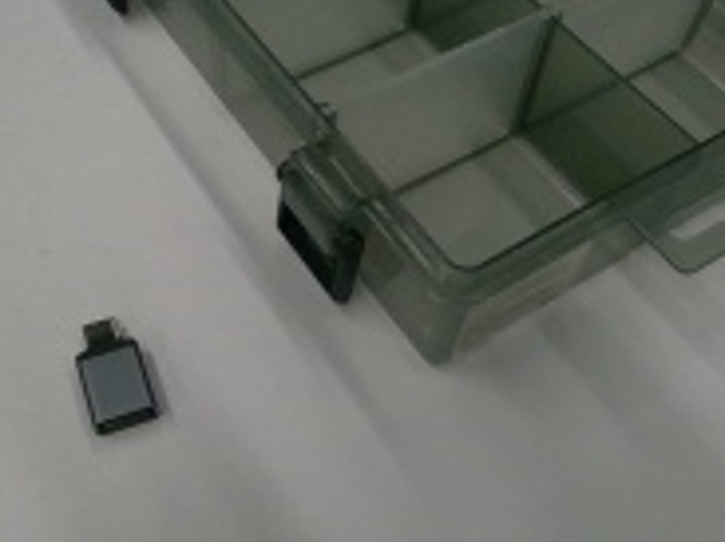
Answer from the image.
* **the surface at x=156, y=187 camera depth:** 9 inches
* **farthest of the surface at x=465, y=124 and the surface at x=1, y=369:** the surface at x=465, y=124
* **nearer to lens (the surface at x=691, y=183 / the surface at x=120, y=57):** the surface at x=691, y=183
* **the surface at x=322, y=468 camera depth:** 7 inches
* **the surface at x=659, y=306 z distance from camera:** 8 inches
* **the surface at x=322, y=468 to the surface at x=120, y=57 straight line:** 5 inches
* **line length the surface at x=1, y=369 to the surface at x=691, y=183:** 6 inches
* **range the surface at x=465, y=124 to the surface at x=156, y=187:** 3 inches
